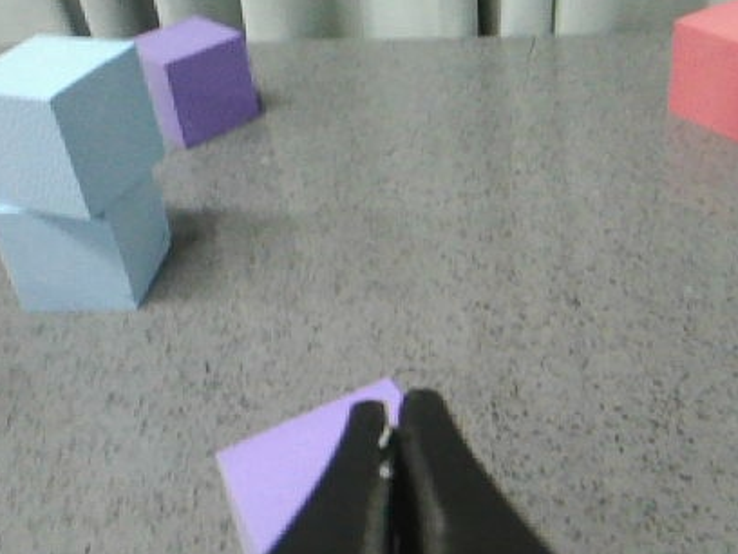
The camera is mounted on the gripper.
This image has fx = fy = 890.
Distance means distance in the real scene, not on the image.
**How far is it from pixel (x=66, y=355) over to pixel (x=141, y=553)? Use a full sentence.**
The straight-line distance between pixel (x=66, y=355) and pixel (x=141, y=553) is 129 millimetres.

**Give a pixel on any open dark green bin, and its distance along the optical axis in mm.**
I'd need a view that shows the open dark green bin, and this one doesn't.

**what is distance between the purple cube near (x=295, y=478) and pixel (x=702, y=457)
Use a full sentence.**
The purple cube near (x=295, y=478) and pixel (x=702, y=457) sit about 159 millimetres from each other.

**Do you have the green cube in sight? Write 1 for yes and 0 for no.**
0

